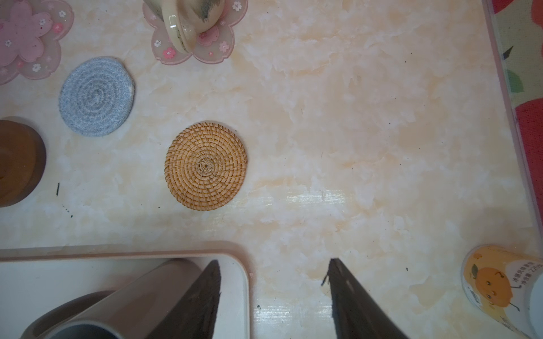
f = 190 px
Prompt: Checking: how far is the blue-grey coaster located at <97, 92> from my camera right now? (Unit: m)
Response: 0.264 metres

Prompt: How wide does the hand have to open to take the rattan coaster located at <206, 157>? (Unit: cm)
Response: 10.7 centimetres

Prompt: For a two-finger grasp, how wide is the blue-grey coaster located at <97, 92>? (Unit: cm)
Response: 10.5 centimetres

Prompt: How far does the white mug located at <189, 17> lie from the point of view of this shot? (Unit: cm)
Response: 22.0 centimetres

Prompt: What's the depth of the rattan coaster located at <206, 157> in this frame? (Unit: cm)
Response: 24.9 centimetres

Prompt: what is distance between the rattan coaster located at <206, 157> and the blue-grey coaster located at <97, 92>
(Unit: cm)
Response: 17.9 centimetres

